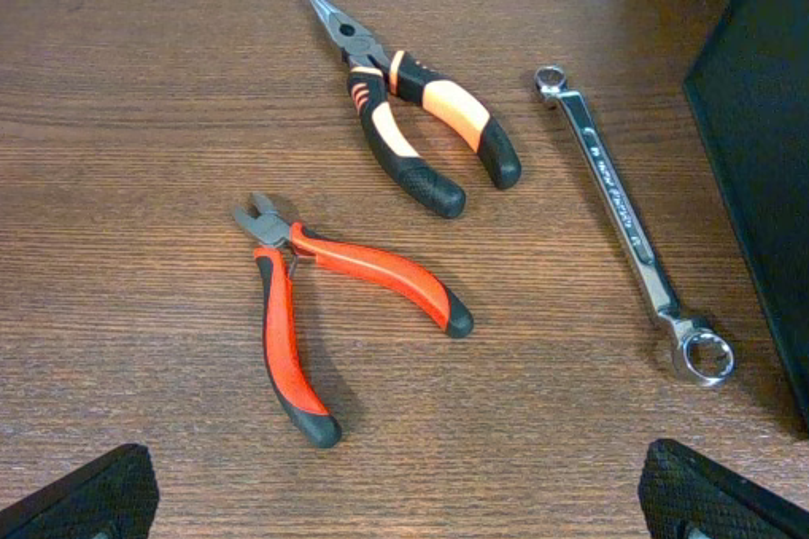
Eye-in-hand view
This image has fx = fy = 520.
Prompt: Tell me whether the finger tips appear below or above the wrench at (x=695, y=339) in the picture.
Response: below

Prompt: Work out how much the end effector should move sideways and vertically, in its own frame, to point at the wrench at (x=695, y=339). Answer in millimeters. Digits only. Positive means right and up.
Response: 108, -28

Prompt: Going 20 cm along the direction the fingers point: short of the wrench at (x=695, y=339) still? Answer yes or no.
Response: no

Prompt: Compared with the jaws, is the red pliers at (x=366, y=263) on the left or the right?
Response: left

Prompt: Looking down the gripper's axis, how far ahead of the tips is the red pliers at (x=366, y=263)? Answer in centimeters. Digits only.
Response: 11.3

